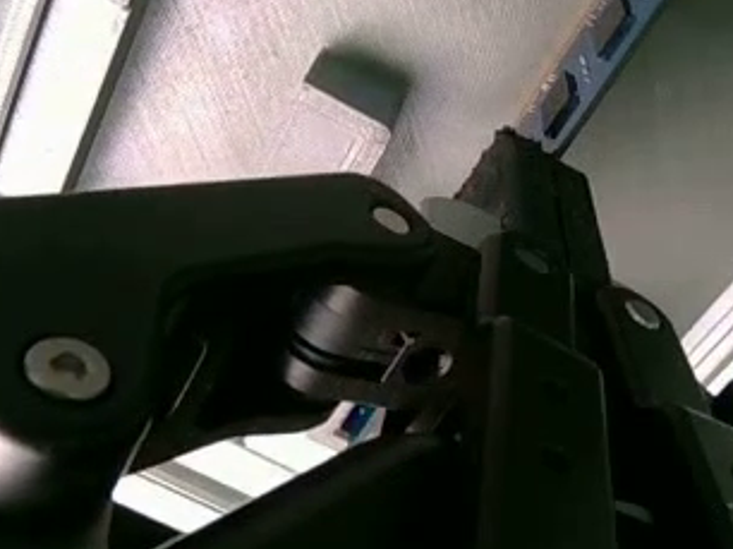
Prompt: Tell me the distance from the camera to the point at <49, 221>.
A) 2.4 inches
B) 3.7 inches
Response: B

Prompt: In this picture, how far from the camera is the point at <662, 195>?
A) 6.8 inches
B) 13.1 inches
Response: A

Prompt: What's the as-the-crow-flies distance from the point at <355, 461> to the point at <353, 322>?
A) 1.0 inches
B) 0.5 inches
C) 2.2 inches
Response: A

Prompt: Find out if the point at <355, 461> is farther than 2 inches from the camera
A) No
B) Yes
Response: B

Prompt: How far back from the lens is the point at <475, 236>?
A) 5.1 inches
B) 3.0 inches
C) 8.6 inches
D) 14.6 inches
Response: A

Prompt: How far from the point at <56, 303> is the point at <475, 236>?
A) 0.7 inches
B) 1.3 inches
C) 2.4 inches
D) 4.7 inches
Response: C

